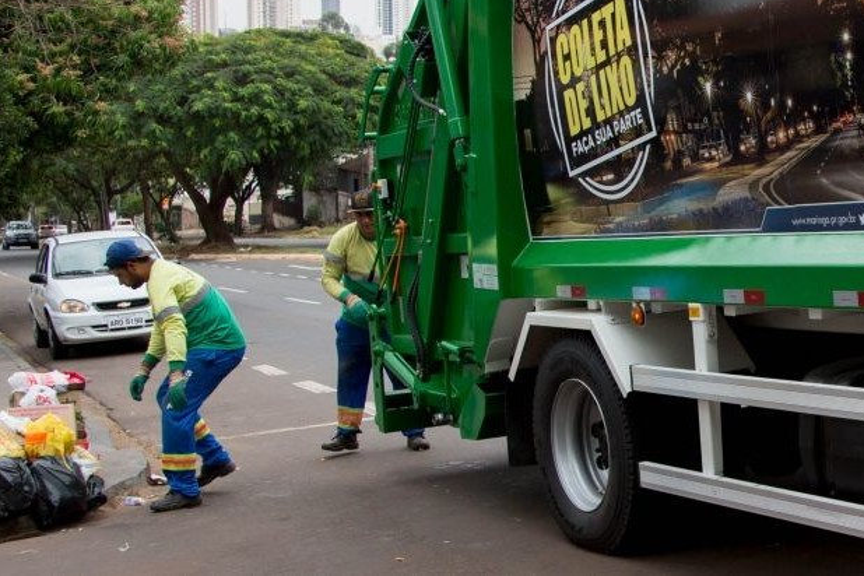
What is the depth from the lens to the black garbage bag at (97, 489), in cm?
715.6
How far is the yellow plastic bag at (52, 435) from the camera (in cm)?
707.4
